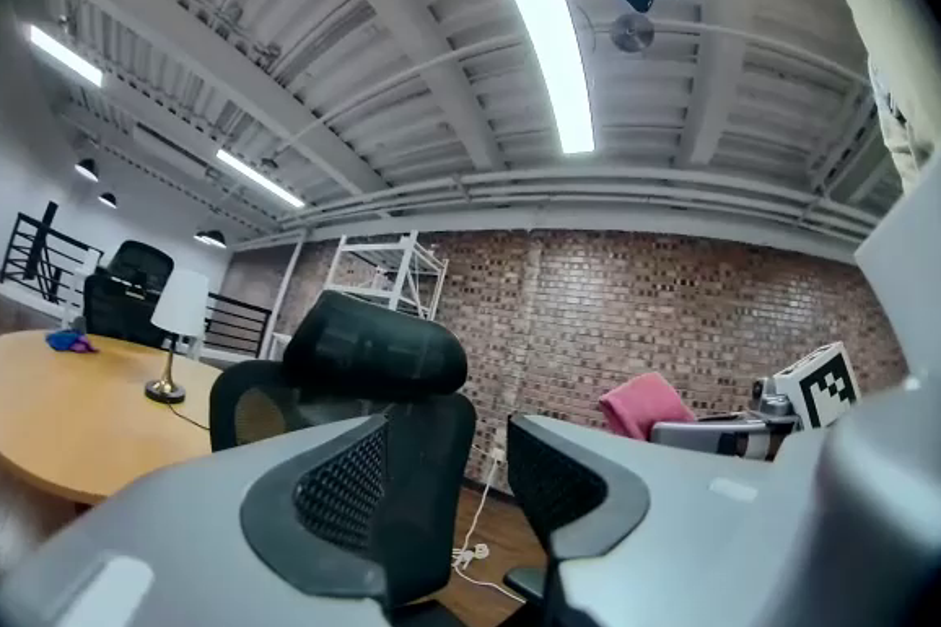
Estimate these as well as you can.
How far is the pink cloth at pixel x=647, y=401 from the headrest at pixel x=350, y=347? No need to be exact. 0.40 m
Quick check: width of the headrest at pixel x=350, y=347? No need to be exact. 0.17 m
